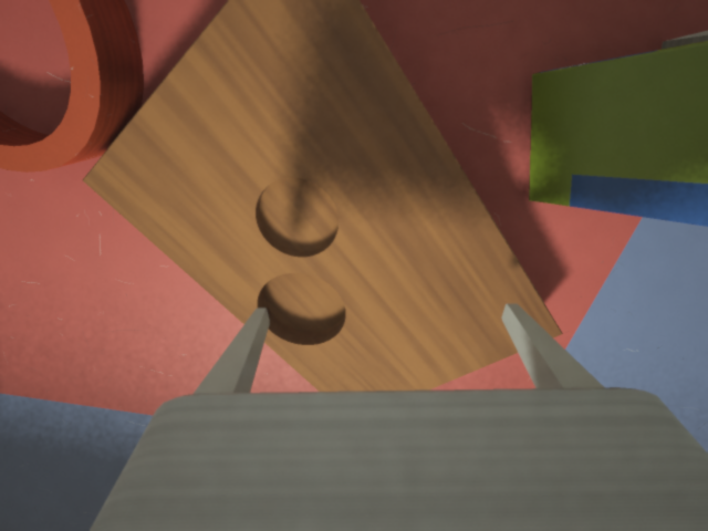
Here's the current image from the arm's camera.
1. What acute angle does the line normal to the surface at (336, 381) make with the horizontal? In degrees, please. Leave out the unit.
90
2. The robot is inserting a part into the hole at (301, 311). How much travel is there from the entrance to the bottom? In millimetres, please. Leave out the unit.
11
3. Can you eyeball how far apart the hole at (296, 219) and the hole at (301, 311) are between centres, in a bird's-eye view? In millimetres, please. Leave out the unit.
48
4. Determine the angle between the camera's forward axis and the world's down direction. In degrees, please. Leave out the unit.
30
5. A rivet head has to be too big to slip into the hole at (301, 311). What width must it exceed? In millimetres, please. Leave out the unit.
44
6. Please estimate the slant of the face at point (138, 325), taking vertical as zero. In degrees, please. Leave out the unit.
90
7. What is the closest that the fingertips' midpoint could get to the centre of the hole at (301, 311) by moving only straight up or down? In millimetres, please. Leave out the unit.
44
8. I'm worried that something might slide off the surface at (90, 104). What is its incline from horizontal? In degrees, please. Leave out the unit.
0
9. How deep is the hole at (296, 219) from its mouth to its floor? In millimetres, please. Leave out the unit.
5
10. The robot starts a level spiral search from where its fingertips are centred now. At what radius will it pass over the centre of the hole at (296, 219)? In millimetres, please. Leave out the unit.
49
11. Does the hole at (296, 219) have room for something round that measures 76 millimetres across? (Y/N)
N
